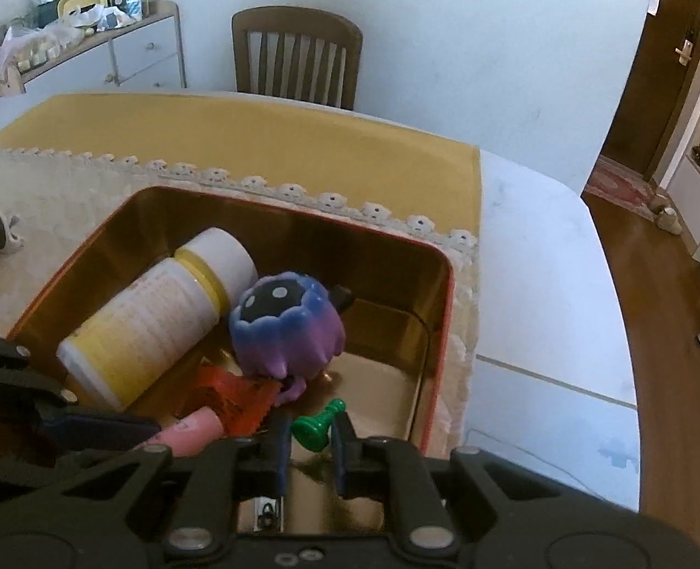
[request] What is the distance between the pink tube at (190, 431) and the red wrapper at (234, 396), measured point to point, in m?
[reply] 0.025 metres.
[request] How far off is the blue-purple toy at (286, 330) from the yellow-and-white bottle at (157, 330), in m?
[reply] 0.059 metres.
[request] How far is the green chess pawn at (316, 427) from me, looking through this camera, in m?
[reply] 0.140 metres.
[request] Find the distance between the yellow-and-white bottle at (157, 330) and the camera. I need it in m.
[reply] 0.167 metres.
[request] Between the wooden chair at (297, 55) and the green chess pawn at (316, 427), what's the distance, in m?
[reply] 1.098 metres.
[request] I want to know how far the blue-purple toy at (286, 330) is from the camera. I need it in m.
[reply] 0.165 metres.
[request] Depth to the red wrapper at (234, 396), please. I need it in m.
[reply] 0.167 metres.
